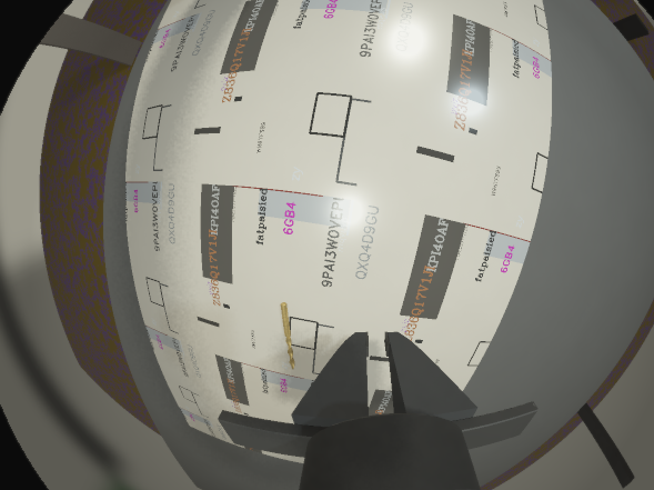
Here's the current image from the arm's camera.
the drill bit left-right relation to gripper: Left.
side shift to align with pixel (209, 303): Left by 15 cm.
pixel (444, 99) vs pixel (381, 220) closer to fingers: Pixel (381, 220).
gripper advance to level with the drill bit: 4 cm.
